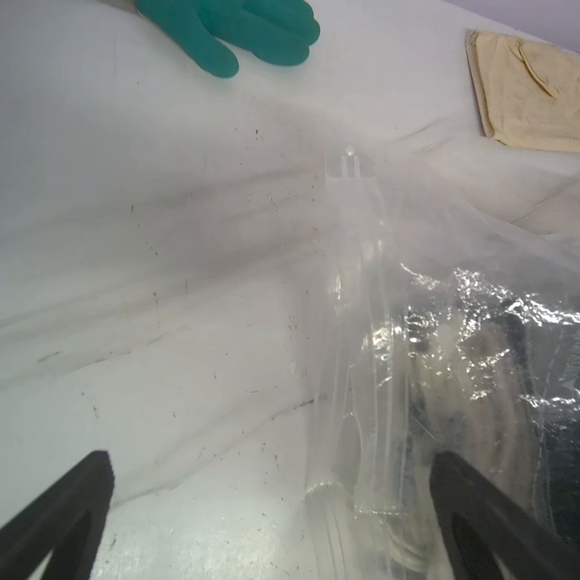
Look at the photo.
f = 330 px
What advance is still needed to bring the fingertips level with the green glove? A rough figure will do. Tell me briefly. Close to 312 mm.
In the end effector frame, what up/down move lines me up with the green glove? A rough figure will do. Tell me briefly. 153 mm up in the tool frame.
